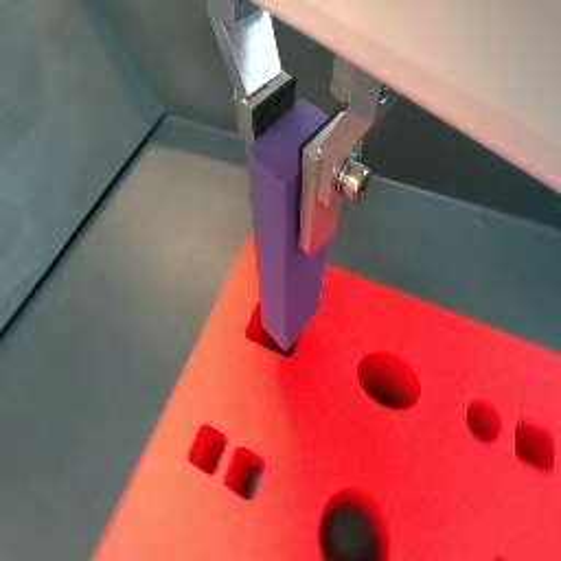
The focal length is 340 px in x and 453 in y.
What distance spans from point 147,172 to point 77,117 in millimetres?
84

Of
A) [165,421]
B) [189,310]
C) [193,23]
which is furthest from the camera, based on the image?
[193,23]

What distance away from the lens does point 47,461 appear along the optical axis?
256 mm

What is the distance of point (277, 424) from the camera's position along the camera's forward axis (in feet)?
0.66

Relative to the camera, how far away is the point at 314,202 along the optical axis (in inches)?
4.99

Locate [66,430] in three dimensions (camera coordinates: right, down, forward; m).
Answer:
(-0.163, 0.088, 0.266)

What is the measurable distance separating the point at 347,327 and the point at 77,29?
39.2 centimetres

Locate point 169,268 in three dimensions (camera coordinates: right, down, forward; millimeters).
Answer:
(-99, -8, 325)

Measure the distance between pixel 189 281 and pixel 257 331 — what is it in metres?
0.10

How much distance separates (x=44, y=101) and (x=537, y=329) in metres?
0.48

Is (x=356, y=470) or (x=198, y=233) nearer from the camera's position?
(x=356, y=470)

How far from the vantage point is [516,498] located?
0.17m

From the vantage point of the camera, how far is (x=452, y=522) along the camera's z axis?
0.556ft

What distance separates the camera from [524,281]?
27.9cm

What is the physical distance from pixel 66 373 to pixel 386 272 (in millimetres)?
281

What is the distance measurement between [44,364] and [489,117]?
13.41 inches

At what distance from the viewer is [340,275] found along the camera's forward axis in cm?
24.2

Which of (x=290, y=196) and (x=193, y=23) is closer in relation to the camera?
(x=290, y=196)

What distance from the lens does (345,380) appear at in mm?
208

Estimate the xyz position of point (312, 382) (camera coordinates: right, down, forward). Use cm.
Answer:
(2.3, 4.7, 21.0)

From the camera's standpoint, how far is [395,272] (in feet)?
0.97

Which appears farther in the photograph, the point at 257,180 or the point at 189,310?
the point at 189,310

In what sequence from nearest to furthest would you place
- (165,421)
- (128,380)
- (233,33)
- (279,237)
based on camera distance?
(233,33) < (279,237) < (165,421) < (128,380)
